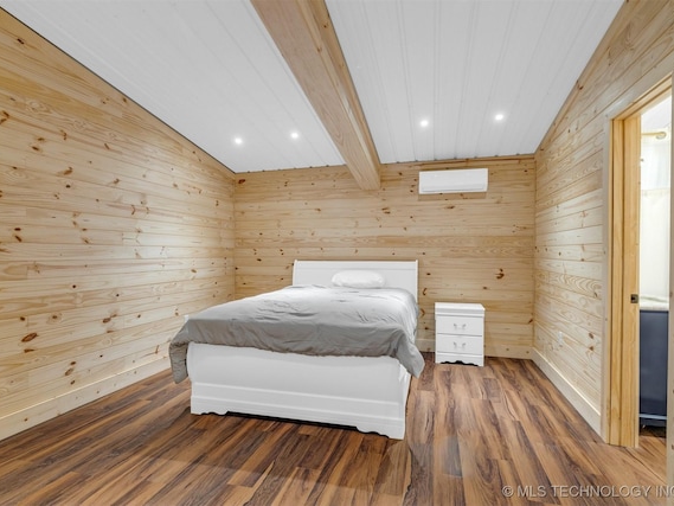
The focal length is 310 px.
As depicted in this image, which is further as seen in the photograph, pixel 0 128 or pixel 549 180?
pixel 549 180

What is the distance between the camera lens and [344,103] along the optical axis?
2.07 m

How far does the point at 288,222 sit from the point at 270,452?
291 cm

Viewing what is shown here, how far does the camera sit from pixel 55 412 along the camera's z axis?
87.0 inches

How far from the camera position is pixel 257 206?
4378mm

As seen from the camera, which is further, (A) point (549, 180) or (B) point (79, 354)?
(A) point (549, 180)

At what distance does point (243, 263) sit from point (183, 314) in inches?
45.8

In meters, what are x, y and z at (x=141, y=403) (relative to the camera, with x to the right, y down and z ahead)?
(-1.53, 1.18, 2.46)

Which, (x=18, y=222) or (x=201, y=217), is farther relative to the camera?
(x=201, y=217)

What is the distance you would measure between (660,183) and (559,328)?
143 centimetres

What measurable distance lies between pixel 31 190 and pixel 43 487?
1.77m

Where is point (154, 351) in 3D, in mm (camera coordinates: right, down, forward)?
(-1799, 968, 3093)

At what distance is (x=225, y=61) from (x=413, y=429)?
2871 mm

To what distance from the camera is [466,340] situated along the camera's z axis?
3.27m

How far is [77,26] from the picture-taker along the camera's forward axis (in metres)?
2.02

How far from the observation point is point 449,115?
9.20 feet

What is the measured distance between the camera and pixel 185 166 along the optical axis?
11.5ft

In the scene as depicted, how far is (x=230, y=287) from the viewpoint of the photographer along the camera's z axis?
4.38 meters

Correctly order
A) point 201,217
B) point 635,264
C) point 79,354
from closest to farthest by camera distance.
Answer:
point 635,264
point 79,354
point 201,217

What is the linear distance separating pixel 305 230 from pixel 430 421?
108 inches

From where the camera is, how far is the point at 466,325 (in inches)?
129

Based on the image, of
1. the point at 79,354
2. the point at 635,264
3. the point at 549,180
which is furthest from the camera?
the point at 549,180

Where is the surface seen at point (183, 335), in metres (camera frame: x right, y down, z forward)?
(-1.11, 0.60, 2.26)
